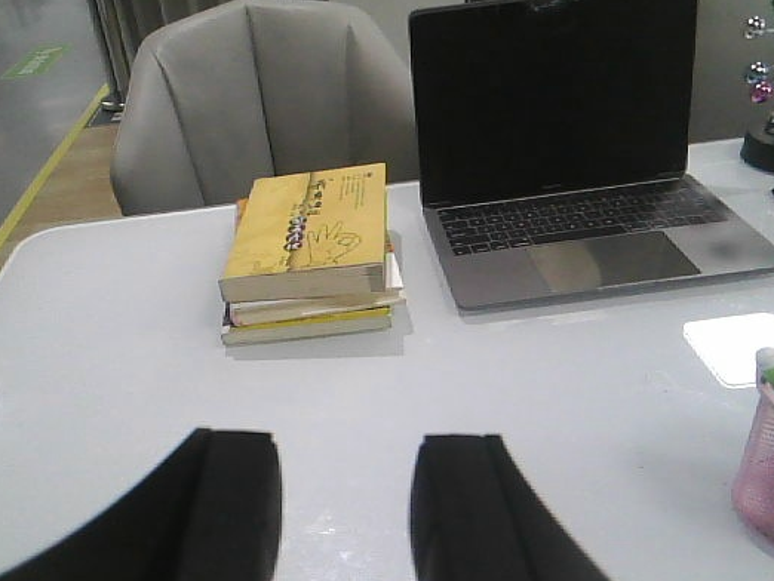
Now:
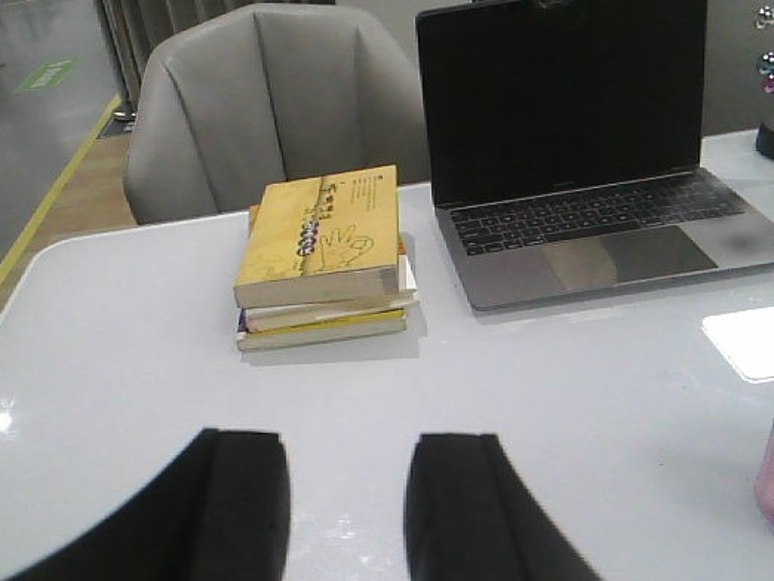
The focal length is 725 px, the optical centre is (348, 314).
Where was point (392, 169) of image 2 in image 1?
[381, 167]
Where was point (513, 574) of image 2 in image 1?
on the gripper
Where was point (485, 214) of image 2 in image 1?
[473, 214]
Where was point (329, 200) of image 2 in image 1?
[318, 196]
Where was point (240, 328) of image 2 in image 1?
[226, 322]
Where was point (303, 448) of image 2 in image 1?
[287, 444]
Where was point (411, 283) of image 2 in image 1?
[398, 282]
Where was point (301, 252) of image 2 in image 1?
[288, 247]
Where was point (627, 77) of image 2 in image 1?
[617, 82]
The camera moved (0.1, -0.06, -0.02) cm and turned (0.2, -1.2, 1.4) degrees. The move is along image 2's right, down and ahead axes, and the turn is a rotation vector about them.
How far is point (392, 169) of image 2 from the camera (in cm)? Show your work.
Match in image 1: (381, 167)
Lens distortion: small
Without the rotation = (381, 167) rotated by (-0.2, 1.2, -1.4) degrees = (393, 169)
Shift in x = 393 − 392 = 1 px, too small to triangulate
Estimated depth ≈ 77.5 cm
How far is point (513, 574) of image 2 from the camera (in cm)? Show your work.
Match in image 1: it moves with the camera, so can't triangulate
Estimated depth ≈ 8.1 cm
